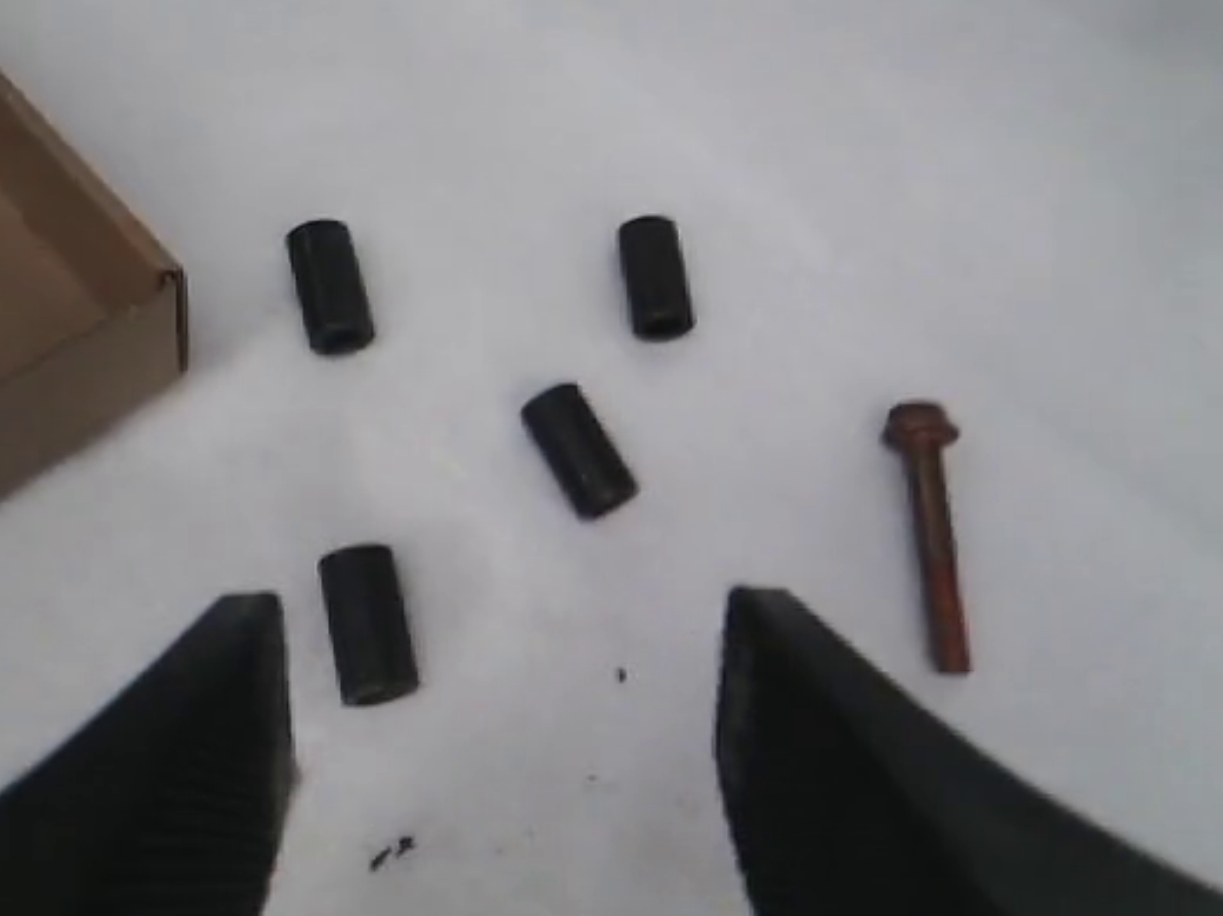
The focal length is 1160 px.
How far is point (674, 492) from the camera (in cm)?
30.6
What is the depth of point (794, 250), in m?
0.350
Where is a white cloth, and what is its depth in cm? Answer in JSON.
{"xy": [919, 85], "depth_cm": 39.2}
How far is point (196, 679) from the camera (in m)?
0.095
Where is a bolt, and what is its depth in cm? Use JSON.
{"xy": [919, 430], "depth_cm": 30.8}
